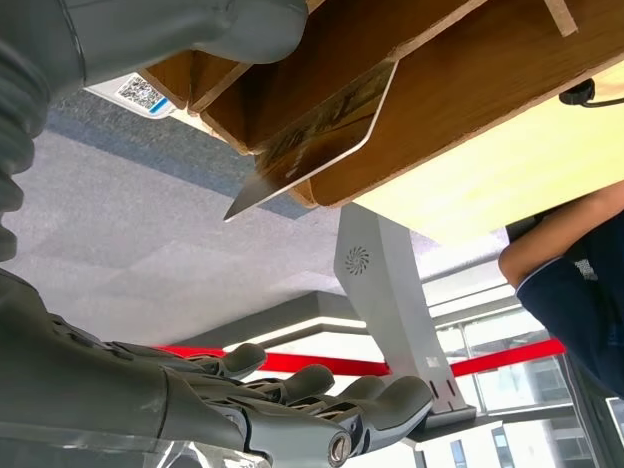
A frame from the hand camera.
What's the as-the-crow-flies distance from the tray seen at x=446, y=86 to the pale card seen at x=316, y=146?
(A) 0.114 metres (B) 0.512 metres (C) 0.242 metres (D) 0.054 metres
(D)
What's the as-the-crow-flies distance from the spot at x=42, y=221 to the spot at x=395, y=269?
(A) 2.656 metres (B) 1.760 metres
(B)
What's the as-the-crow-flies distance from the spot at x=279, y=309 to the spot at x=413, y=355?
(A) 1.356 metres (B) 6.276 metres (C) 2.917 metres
(C)
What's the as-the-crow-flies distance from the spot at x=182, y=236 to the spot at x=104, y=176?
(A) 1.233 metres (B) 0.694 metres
(B)
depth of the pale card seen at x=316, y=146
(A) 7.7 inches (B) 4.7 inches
(B)
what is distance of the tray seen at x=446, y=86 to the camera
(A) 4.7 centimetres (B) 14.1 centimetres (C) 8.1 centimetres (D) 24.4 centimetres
(B)
